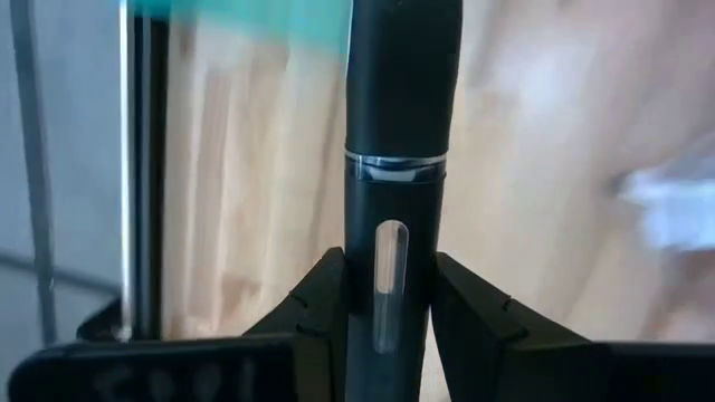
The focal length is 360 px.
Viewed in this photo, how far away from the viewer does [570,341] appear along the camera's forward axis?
59 mm

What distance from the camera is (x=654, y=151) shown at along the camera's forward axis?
10.31 inches

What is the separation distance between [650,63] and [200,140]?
0.352m

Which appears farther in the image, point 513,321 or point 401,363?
point 401,363

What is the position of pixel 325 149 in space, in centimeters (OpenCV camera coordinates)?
(-2.9, -4.5, 30.1)

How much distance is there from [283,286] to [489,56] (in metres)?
0.262

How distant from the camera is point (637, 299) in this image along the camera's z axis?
29.1cm

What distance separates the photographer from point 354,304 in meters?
0.093

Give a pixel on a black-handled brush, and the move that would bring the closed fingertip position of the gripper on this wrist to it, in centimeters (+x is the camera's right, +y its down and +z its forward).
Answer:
(393, 223), offset (-0.2, -1.4, -2.5)

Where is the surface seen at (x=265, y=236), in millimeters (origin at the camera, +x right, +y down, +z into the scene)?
(-87, 30, 331)

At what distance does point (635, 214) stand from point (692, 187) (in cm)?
4.1

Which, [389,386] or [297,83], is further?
[297,83]

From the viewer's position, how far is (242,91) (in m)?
0.300

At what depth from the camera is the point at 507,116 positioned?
0.893 feet

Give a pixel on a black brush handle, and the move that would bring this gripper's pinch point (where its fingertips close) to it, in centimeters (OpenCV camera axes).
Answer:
[393,201], offset (-0.3, -1.9, -2.7)

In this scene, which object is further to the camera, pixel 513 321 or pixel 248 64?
pixel 248 64

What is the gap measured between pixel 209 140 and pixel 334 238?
0.140 m

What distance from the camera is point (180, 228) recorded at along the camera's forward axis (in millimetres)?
342

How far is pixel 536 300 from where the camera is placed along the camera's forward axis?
1.001 feet
